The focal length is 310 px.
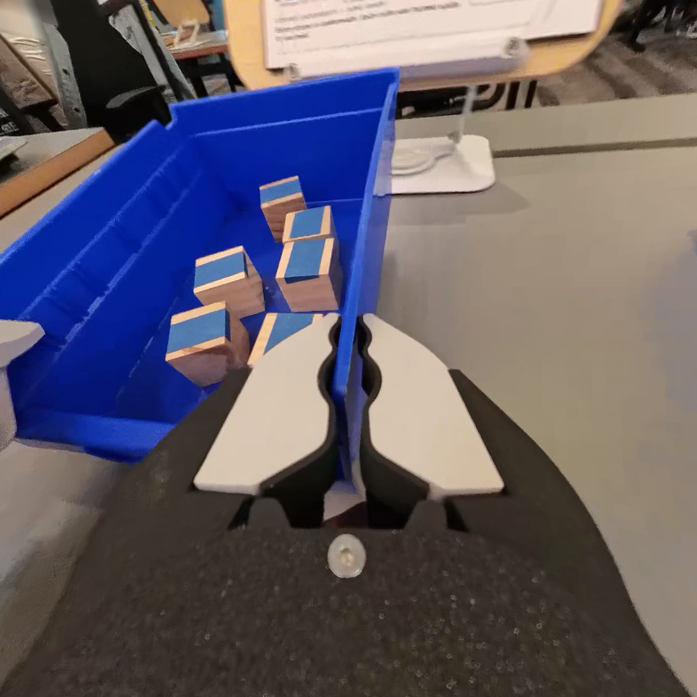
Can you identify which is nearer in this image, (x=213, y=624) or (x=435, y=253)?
(x=213, y=624)

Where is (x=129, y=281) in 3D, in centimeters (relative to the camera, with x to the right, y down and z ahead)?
(-16.8, -5.3, 24.0)

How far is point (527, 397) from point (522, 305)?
0.086m

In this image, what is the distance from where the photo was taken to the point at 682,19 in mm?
2852

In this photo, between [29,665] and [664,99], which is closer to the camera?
[29,665]

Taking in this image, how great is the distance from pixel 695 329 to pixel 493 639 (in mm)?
287

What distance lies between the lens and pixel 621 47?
288.2cm

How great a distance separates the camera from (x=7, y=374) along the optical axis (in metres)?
0.174

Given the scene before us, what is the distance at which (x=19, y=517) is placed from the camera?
201 mm

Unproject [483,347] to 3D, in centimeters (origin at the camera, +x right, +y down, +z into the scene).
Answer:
(10.1, -0.1, 23.1)

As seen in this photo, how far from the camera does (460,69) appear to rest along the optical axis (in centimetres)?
26.1

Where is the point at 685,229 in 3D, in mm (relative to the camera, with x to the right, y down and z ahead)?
(306, -108, 276)

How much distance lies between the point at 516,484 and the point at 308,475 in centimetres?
4.4

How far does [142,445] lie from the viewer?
0.144m

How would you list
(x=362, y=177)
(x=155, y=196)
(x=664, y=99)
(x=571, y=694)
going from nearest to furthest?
1. (x=571, y=694)
2. (x=155, y=196)
3. (x=362, y=177)
4. (x=664, y=99)

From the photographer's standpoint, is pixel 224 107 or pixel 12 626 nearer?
pixel 12 626

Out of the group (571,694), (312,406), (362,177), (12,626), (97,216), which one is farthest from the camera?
(362,177)

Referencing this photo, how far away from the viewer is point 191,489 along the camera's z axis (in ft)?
0.208

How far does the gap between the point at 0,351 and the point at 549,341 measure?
1.063 feet

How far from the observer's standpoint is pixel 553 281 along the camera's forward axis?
0.261 metres

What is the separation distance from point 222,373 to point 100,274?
0.113 metres

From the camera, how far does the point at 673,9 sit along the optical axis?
281.2 cm

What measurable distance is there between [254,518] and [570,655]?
5.0 cm
